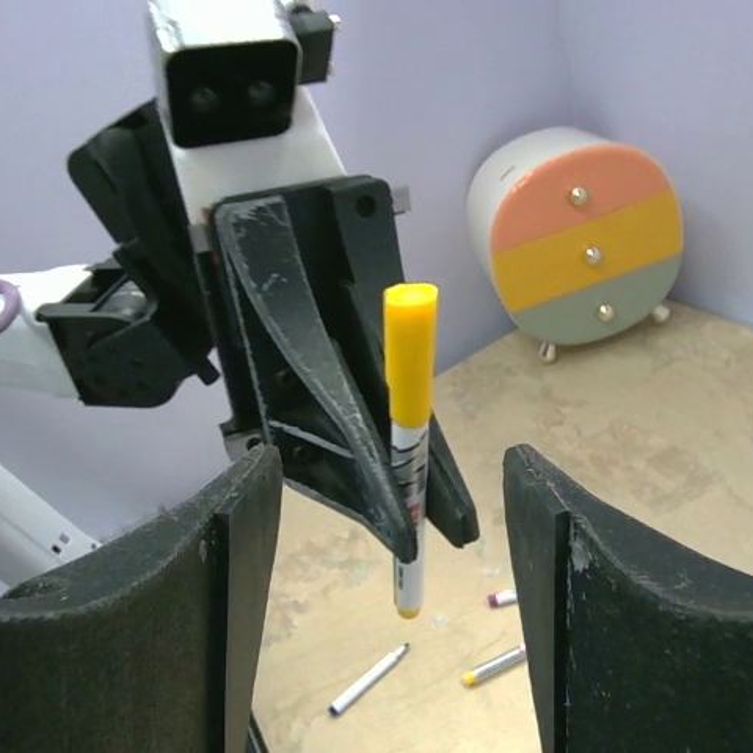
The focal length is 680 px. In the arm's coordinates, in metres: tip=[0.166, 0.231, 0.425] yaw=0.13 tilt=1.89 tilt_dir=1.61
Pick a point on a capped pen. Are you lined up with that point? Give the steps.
Capped pen: at (410, 472)
Where the gripper would land if lowered vertically: below the image
Offset right in the image ≈ -0.003 m
Offset up in the image ≈ 0.031 m
Image right, in the arm's axes = (cos(yaw), sin(yaw)) = (cos(0.13), sin(0.13)) = (0.992, 0.130)
Image up, in the arm's axes = (-sin(yaw), cos(yaw)) = (-0.130, 0.992)
Move = offset right * image right + offset up * image up = -0.003 * (0.992, 0.130) + 0.031 * (-0.130, 0.992) = (-0.007, 0.030) m
Goal = tip + move = (0.166, 0.231) + (-0.007, 0.030) = (0.159, 0.261) m
Length of the move = sqrt((-0.007)^2 + 0.030^2) = 0.031 m
Lined up (within 0.02 m)? 0.031 >= 0.02, so no
